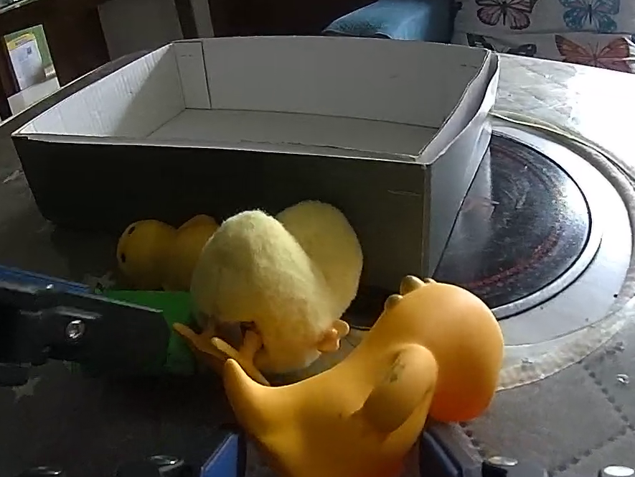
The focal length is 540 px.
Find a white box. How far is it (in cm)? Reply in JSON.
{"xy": [218, 126], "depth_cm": 42.8}
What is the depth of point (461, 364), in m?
0.17
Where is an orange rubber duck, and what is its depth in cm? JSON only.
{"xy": [338, 434], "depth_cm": 13.4}
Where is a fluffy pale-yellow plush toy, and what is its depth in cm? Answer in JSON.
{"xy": [274, 281], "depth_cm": 18.4}
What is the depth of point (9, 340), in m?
0.09
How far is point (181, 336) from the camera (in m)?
0.20
